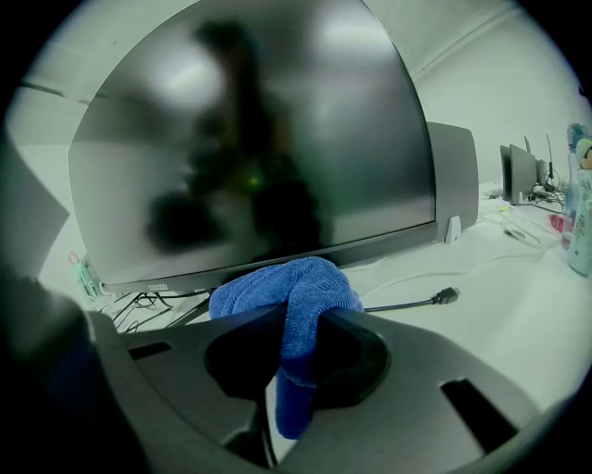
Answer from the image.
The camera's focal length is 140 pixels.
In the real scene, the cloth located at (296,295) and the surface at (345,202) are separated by 0.08 m, point to point.
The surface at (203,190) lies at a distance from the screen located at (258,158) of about 0.06 m.
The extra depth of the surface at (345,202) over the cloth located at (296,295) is 0.02 m.
